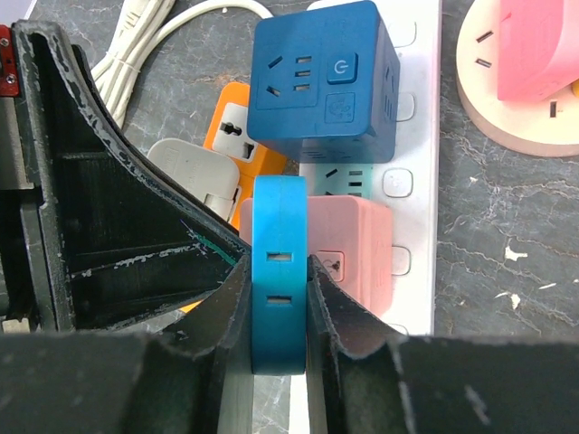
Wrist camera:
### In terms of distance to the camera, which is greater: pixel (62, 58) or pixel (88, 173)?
Pixel (88, 173)

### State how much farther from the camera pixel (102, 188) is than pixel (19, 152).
~2.0cm

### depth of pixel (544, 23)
~14.8cm

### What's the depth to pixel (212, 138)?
~26.5cm

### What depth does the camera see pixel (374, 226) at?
~17.3cm

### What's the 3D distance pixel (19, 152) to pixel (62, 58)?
~3.0cm

